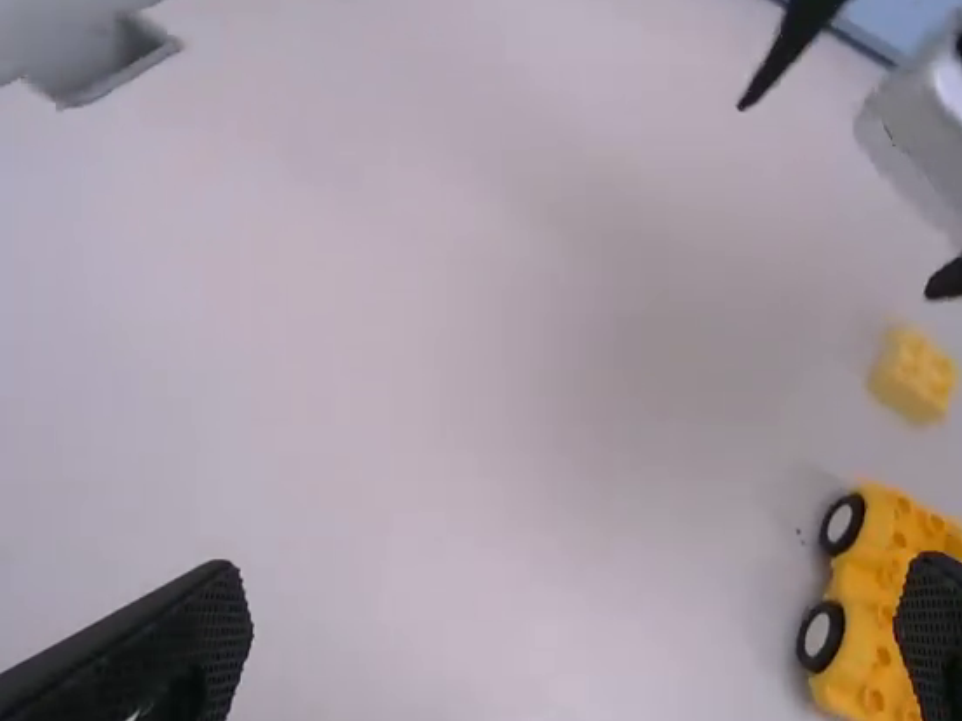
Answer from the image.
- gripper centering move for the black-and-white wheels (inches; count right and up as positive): 3.7, -5.5
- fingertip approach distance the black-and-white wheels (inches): 4.5
